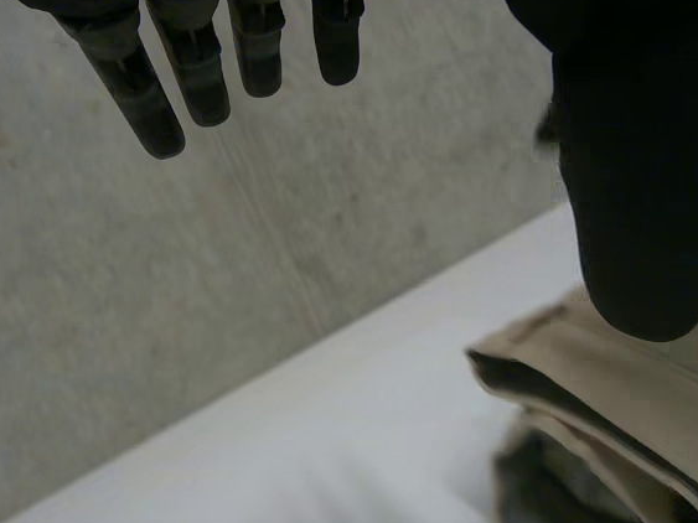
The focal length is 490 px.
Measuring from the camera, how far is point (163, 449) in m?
0.576

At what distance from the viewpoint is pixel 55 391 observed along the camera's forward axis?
59.1cm

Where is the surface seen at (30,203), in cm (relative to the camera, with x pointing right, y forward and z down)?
(-37.9, 57.8, -6.9)

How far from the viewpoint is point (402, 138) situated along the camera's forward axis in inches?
29.74

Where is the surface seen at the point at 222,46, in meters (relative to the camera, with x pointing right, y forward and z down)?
(-0.170, 0.653, -0.289)

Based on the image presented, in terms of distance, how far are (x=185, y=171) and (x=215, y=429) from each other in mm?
329

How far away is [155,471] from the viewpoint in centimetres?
52.4

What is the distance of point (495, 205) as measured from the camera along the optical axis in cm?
82.2

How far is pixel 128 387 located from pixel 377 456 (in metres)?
0.391

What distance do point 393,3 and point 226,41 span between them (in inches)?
10.63

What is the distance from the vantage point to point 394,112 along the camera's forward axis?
750 mm

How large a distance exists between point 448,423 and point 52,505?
0.481 metres

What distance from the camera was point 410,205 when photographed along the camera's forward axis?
0.763 m

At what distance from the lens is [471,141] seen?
2.629 feet

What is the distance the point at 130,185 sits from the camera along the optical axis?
61.7 cm

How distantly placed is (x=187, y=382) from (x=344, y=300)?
0.245 metres

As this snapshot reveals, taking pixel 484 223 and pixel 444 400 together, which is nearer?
pixel 444 400

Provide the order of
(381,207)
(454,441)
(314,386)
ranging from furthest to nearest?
(381,207), (314,386), (454,441)

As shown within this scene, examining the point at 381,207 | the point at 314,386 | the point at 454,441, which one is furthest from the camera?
the point at 381,207

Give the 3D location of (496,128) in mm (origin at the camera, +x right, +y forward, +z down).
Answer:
(249, 820, -225)

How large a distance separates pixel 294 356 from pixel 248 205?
0.224 metres

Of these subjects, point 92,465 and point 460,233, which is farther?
point 460,233

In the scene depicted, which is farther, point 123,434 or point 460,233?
point 460,233
